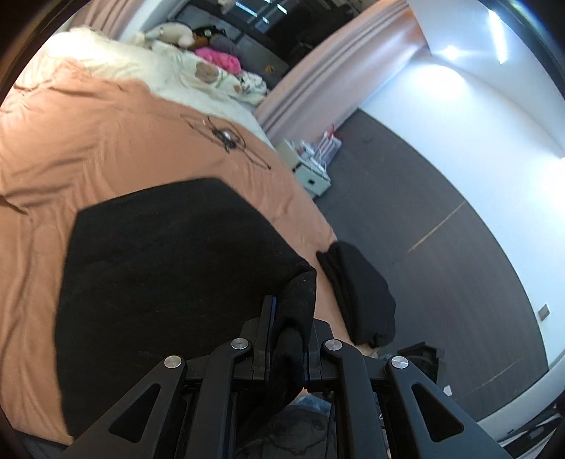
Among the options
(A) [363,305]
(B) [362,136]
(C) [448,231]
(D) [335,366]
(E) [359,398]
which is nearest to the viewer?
(E) [359,398]

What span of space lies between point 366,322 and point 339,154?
5.045ft

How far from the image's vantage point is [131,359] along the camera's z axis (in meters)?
0.135

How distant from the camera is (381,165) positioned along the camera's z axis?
54.98 inches

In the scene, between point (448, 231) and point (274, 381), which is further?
point (448, 231)

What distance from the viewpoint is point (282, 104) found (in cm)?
134.4

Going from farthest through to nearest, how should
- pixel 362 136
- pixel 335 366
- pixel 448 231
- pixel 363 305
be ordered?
pixel 362 136 > pixel 448 231 > pixel 363 305 > pixel 335 366

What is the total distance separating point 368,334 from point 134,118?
801 mm

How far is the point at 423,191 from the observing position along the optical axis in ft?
3.800

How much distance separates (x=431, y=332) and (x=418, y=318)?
0.121 meters

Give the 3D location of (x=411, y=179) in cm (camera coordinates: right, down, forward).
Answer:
(85.1, -42.4, 122.6)

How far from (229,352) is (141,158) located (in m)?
0.454

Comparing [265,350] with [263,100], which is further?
[263,100]

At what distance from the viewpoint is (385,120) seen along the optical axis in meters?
1.416

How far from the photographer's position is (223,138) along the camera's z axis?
673 millimetres

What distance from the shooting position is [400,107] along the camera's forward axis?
1.331 metres

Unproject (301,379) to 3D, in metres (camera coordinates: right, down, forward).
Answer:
(0.006, 0.050, 0.068)

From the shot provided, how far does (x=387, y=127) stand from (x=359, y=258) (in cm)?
138.5

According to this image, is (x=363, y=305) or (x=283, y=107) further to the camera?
(x=283, y=107)

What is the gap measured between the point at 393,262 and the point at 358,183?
2.094ft

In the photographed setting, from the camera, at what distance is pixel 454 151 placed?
102.0 cm

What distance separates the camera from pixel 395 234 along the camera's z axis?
49.17 inches

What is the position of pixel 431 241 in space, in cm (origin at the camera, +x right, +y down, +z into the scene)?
(87.4, -0.6, 107.3)
